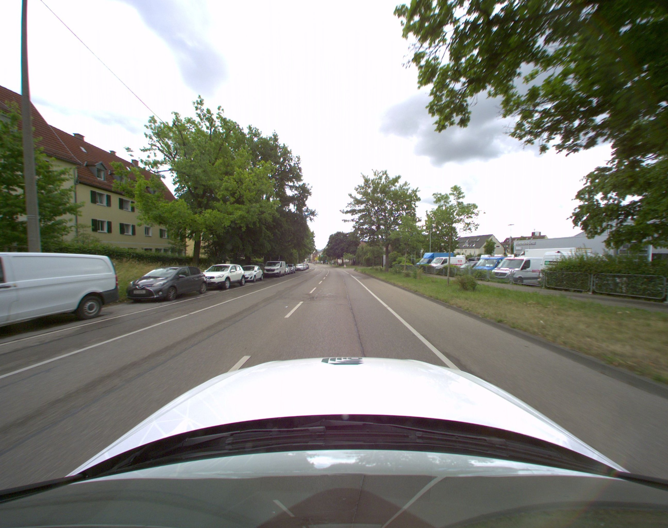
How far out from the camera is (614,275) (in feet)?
33.0

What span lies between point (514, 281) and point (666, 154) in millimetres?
13954

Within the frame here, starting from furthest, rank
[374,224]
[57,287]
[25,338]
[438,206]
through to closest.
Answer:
[374,224]
[438,206]
[57,287]
[25,338]

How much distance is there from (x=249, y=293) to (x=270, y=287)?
128 inches

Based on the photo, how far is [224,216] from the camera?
2139cm

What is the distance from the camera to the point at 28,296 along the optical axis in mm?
5820

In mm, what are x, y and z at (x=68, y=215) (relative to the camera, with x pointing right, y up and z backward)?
(-12273, 2101, -11356)

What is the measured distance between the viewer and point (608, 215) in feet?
32.0

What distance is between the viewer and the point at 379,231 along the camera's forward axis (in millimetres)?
26821

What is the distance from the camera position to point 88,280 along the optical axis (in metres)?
7.23

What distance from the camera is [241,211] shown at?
21266 mm

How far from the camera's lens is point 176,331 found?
5.95 meters

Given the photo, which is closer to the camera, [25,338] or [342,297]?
[25,338]

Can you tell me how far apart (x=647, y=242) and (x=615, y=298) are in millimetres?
3382

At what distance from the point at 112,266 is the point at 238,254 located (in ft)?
83.9

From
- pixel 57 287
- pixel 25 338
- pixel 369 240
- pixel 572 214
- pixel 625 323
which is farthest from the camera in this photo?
pixel 369 240

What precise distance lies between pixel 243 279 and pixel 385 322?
1462 centimetres

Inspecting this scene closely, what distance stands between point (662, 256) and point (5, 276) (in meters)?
20.1

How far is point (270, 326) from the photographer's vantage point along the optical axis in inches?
245

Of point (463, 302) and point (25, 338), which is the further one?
point (463, 302)

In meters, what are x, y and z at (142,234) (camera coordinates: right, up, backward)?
(-26.06, 3.65, -33.28)

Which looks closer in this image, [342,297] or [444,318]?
[444,318]

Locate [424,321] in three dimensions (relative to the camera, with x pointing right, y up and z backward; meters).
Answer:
(2.27, -1.53, -6.60)
